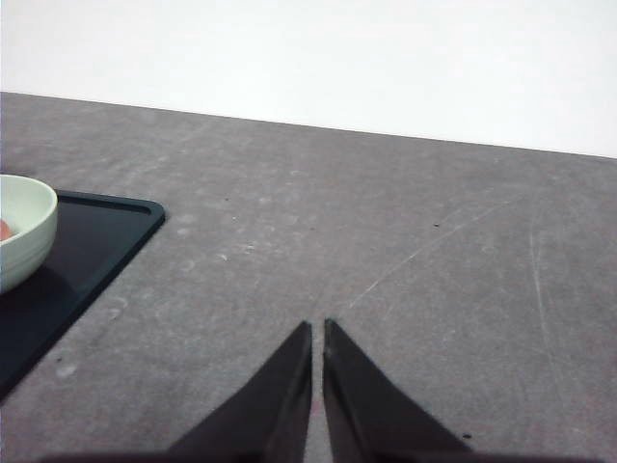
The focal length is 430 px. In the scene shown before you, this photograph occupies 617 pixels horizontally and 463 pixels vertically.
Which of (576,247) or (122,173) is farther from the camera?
(122,173)

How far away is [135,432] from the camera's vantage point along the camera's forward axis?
0.235 meters

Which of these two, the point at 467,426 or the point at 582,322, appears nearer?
the point at 467,426

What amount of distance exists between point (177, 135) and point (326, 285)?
39.0cm

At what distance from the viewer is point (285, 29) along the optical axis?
64.9cm

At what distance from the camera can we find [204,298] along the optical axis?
1.086ft

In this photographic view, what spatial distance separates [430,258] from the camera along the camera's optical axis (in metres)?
0.401

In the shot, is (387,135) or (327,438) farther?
(387,135)

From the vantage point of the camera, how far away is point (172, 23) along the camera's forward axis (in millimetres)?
668

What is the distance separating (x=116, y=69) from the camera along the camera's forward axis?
0.716m

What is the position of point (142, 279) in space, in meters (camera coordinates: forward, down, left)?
(0.345, 0.039, 0.138)

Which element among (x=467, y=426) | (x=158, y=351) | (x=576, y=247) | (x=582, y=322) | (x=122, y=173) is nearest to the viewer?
(x=467, y=426)

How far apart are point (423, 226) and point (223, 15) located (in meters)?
0.449

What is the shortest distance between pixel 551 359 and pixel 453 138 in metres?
0.460

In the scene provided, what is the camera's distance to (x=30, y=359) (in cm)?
26.4

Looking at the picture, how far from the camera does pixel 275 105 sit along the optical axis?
2.324 ft

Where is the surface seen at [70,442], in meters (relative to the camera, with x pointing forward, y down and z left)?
(0.227, 0.110, 0.128)

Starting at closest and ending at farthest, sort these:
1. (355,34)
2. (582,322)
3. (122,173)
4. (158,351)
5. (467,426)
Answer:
(467,426) < (158,351) < (582,322) < (122,173) < (355,34)

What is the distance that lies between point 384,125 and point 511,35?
21.3 cm

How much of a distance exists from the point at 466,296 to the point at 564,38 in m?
0.461

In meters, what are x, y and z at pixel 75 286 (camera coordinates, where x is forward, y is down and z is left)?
(0.327, 0.042, 0.180)

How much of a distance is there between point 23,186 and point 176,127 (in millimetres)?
339

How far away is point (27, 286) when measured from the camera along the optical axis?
0.323 m
